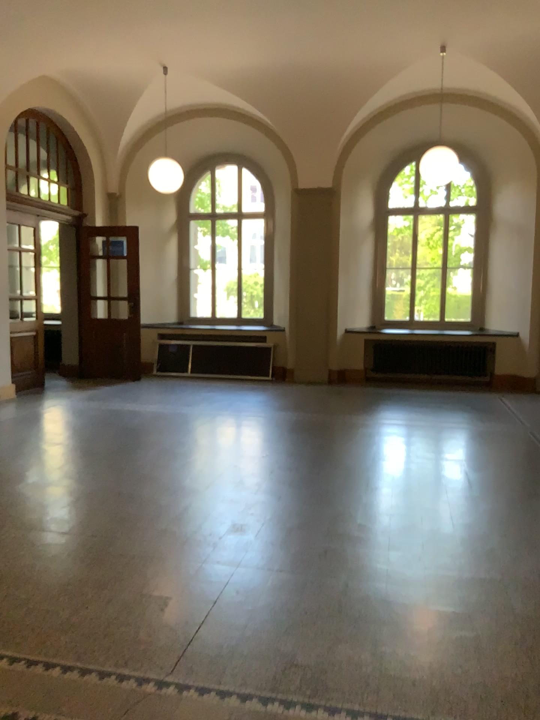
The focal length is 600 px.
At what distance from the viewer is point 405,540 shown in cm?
369

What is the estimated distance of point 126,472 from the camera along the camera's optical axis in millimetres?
4992

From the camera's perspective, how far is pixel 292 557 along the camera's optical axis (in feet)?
11.3

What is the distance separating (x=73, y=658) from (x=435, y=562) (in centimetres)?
197

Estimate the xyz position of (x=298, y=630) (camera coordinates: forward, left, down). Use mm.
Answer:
(2672, -129, 1230)

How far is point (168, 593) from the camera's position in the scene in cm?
299

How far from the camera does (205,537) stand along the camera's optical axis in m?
3.70

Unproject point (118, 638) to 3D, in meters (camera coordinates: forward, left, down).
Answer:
(2.60, 0.65, 1.23)

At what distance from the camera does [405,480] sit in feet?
15.9

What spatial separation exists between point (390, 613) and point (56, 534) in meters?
2.07

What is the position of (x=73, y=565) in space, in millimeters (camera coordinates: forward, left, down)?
(3289, 1066, 1161)

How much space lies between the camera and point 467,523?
396cm

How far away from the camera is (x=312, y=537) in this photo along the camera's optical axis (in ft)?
12.2

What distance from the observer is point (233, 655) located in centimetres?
247

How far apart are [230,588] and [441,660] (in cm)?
108
